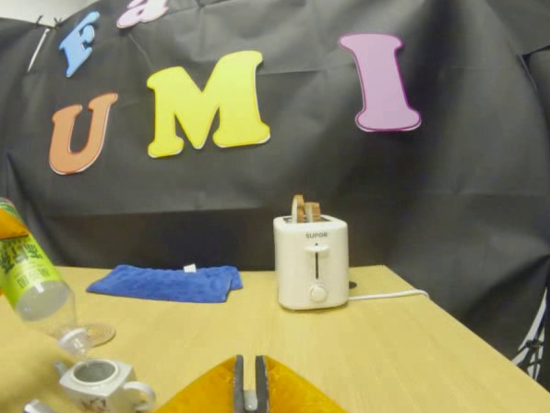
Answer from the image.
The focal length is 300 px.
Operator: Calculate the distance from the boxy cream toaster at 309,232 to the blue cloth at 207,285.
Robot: Around 29.9 cm.
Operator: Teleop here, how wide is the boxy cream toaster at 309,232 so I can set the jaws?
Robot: Probably around 12.3 cm.
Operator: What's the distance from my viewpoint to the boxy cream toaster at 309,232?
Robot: 48.9 cm.
